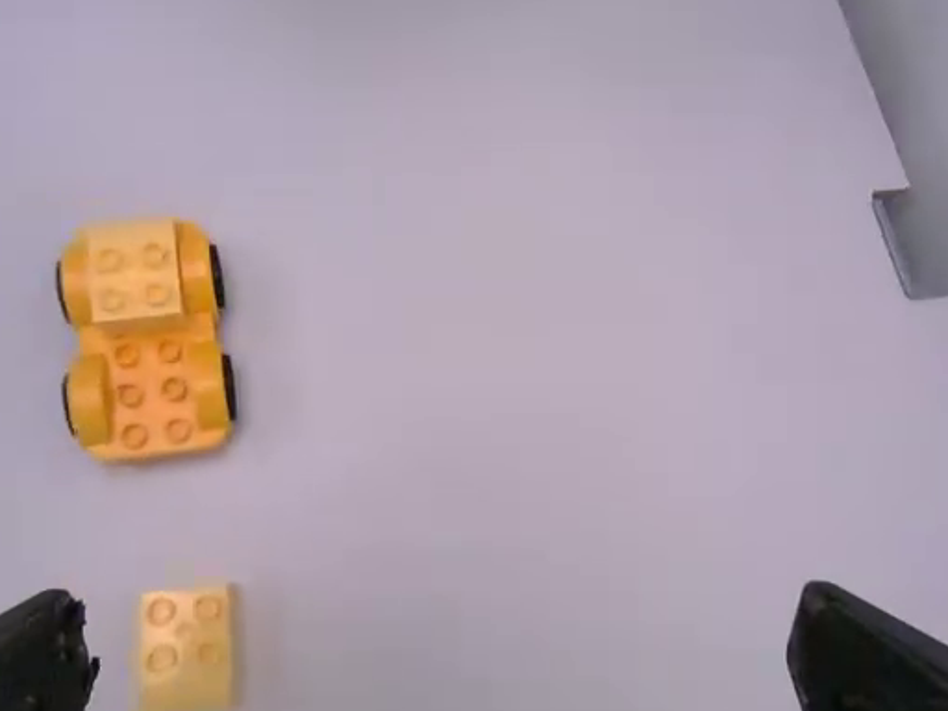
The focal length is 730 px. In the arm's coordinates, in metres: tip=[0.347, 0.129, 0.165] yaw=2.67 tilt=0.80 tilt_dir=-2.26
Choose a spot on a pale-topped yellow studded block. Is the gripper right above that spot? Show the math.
Pale-topped yellow studded block: at (186, 654)
Going straight down, the gripper lands at: (331, 614)
Offset right in the picture ≈ -0.052 m
Offset up in the picture ≈ -0.013 m
Picture right, in the arm's axes = (cos(yaw), sin(yaw)) = (cos(2.67), sin(2.67)) = (-0.891, 0.454)
Picture up, in the arm's axes = (-sin(yaw), cos(yaw)) = (-0.454, -0.891)
Move = offset right · picture right + offset up · picture up = -0.052 · (-0.891, 0.454) + (-0.013) · (-0.454, -0.891) = (0.052, -0.012) m
New position = tip + move = (0.347, 0.129) + (0.052, -0.012) = (0.399, 0.117) m
Length of the move = √(0.052² + (-0.012)²) = 0.053 m
Lined up (within 0.02 m)? 0.053 ≥ 0.02, so no
